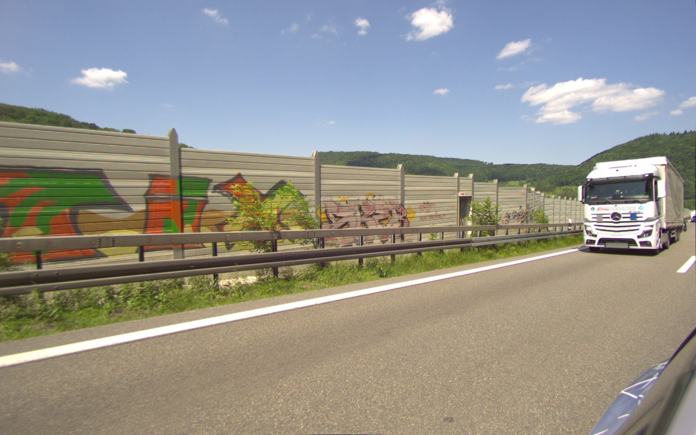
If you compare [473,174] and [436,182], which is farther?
[473,174]

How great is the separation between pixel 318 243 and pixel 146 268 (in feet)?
13.9

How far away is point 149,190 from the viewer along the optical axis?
304 inches

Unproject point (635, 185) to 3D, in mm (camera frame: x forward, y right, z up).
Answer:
(16049, 13040, 1201)

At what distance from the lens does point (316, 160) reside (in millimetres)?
10616

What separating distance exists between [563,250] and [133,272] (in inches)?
640

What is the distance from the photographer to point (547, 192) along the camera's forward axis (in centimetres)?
3158

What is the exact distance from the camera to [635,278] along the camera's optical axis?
28.3 feet

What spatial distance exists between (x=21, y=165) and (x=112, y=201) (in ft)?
4.87

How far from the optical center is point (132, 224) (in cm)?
756

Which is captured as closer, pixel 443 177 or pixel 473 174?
pixel 443 177

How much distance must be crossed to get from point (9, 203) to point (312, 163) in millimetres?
6633

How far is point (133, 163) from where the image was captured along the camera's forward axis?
7.50 metres

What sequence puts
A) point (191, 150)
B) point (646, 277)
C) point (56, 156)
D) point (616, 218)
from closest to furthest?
point (56, 156)
point (191, 150)
point (646, 277)
point (616, 218)

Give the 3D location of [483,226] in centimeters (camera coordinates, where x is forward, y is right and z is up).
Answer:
(1383, 539, -48)

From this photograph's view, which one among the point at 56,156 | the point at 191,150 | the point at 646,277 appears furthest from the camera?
the point at 646,277

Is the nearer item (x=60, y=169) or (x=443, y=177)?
(x=60, y=169)

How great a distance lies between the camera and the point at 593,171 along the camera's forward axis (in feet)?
51.8

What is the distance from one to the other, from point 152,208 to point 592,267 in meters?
11.8

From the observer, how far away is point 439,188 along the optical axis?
1506 cm

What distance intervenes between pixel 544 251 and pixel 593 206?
2.92 metres

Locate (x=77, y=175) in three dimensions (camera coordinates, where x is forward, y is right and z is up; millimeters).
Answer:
(6902, -5105, 696)

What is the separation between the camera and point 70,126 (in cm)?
680
